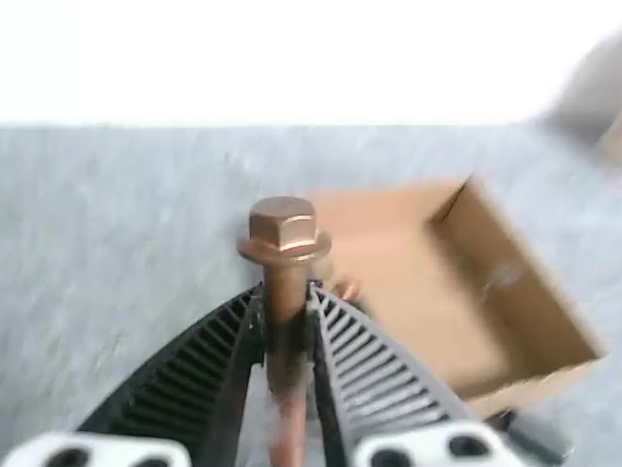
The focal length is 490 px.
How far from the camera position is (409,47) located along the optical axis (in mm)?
463

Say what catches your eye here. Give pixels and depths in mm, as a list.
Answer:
- bolt (283, 234): 106 mm

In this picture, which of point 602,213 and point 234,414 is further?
point 602,213

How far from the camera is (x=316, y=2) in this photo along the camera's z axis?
40.6cm

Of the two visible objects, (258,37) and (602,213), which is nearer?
(258,37)

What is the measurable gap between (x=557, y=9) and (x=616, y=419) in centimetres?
37.3

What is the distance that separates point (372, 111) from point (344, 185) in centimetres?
11.5

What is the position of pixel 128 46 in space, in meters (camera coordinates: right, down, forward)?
(-0.146, -0.150, 0.388)

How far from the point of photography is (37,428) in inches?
9.80

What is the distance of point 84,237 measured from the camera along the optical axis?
0.338 metres

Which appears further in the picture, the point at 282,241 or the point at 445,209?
the point at 445,209

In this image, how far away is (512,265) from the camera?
346 mm

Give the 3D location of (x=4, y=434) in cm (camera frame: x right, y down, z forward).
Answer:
(-15.2, 10.0, 24.3)

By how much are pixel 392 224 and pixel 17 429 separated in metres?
0.274

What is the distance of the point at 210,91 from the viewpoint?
43.7 centimetres

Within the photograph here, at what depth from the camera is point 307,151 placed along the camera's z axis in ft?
1.504

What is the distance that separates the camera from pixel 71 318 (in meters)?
0.294

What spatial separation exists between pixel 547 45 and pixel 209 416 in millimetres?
543
